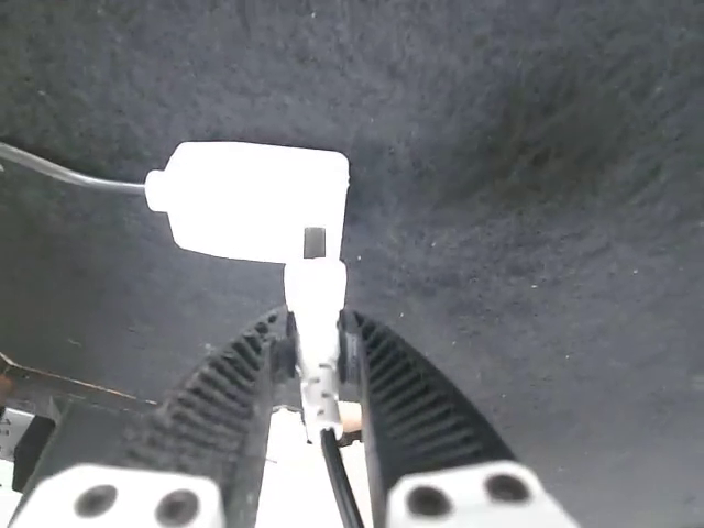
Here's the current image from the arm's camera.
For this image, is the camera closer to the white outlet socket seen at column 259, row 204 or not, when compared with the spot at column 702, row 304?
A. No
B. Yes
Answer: B
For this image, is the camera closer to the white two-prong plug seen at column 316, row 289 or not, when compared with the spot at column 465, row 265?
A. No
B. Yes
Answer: B
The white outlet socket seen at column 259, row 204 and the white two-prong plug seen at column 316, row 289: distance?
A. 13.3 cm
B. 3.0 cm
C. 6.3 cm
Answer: B
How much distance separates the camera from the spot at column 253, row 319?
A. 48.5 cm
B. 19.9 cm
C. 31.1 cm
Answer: B
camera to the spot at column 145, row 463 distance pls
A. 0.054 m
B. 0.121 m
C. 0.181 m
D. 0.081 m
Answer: D
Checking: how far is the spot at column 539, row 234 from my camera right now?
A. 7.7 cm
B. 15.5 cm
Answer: B
